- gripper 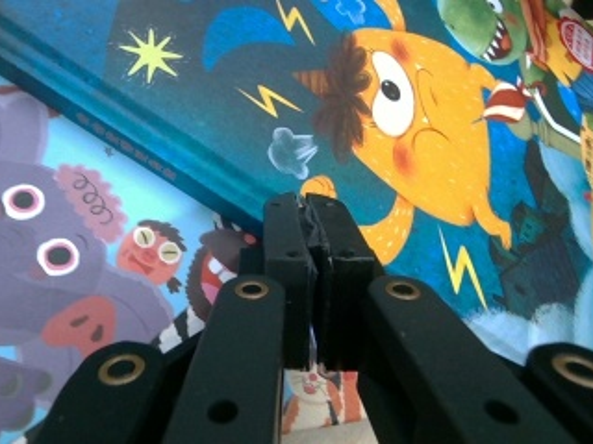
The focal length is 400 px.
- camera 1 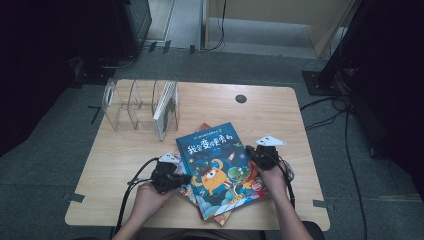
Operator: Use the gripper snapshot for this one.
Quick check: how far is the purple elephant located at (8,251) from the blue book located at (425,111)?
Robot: 13.8 cm
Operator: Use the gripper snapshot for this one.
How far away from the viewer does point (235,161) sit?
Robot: 9.8 cm
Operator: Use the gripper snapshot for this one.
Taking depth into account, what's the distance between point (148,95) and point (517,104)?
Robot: 16.5 cm
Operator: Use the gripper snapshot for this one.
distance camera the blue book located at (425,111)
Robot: 15.1 cm
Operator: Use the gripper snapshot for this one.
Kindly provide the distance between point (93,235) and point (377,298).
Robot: 6.8 cm
